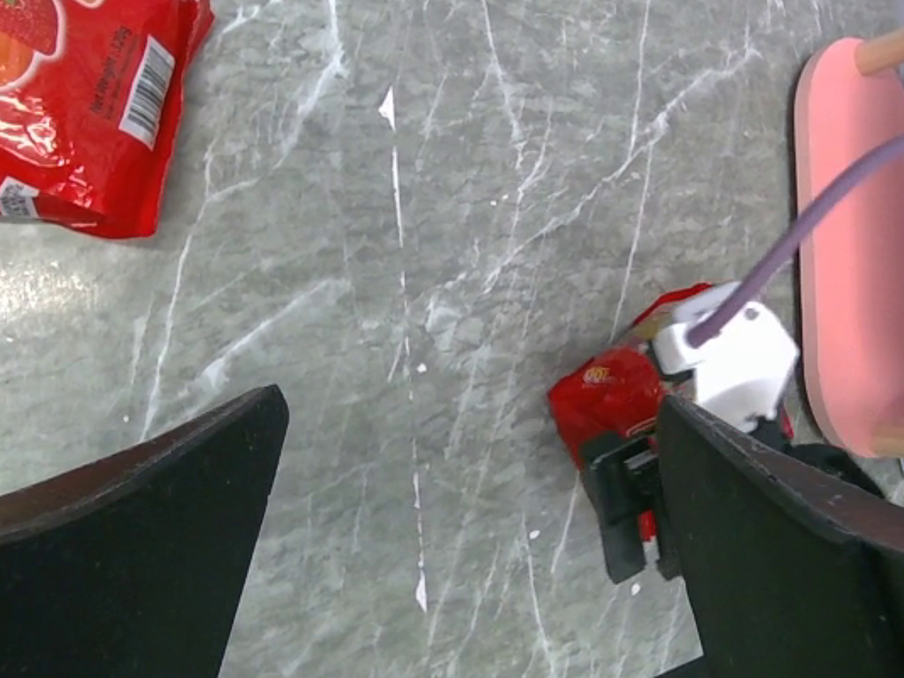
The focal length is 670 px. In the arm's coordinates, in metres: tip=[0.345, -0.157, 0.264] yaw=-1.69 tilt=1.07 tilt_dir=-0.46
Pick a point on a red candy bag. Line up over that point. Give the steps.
Red candy bag: pixel (80, 24)
Where the gripper would land: (242, 391)
Gap right in the image ≈ -0.086 m
Gap up in the image ≈ 0.153 m
Image right, in the arm's axes = (cos(yaw), sin(yaw)) = (cos(-1.69), sin(-1.69)) = (-0.119, -0.993)
Image up, in the arm's axes = (-sin(yaw), cos(yaw)) = (0.993, -0.119)
Move = gap right × image right + gap up × image up = -0.086 × (-0.119, -0.993) + 0.153 × (0.993, -0.119) = (0.162, 0.067) m
Goal = tip + move = (0.345, -0.157) + (0.162, 0.067) = (0.507, -0.090) m
Length of the move = √(0.162² + 0.067²) = 0.175 m
Lined up before moving (within 0.02 m)? 0.175 ≥ 0.02, so no
